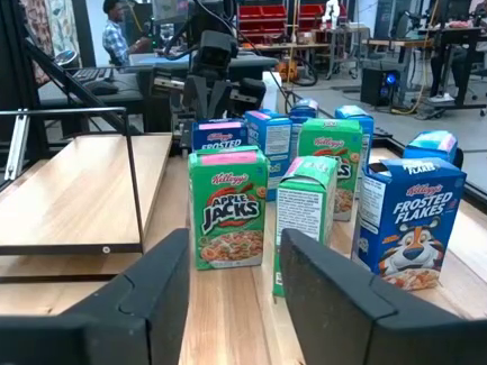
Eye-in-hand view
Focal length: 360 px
| the blue cereal box seen at column 412, row 197 horizontal side vs hand | Right |
| left/right shift for the green box seen at column 331, row 137 | Right by 5.8 in |
| remaining stroke from fingertips to the green box seen at column 331, row 137 | 13.5 in |
| the blue cereal box seen at column 412, row 197 z-depth | 12.1 in |
